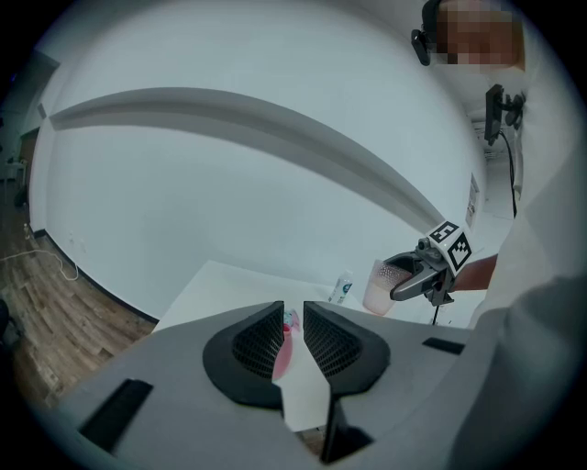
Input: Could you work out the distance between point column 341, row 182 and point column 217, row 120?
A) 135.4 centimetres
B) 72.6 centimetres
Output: B) 72.6 centimetres
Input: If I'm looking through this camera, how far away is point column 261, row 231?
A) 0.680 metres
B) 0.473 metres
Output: A) 0.680 metres
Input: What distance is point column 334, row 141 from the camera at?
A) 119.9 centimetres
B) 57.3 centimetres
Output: B) 57.3 centimetres
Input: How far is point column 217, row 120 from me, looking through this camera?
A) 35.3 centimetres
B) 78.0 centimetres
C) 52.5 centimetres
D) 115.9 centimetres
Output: C) 52.5 centimetres
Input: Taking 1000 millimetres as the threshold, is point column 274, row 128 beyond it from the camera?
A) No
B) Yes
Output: A) No
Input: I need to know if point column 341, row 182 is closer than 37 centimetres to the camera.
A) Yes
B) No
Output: B) No
